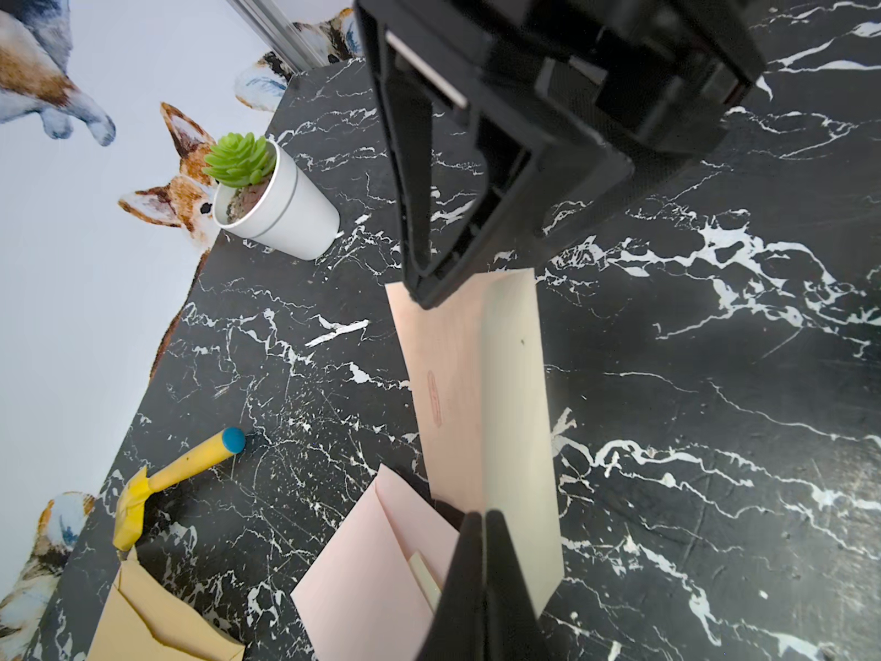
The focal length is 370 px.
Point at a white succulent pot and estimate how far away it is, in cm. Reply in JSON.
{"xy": [294, 221], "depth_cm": 35.6}
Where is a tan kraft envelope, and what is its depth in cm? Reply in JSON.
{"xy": [151, 627], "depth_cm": 33.8}
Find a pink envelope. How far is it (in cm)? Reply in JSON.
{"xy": [360, 602], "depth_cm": 26.4}
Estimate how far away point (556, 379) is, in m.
0.257
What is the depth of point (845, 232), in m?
0.212
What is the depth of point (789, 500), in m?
0.188
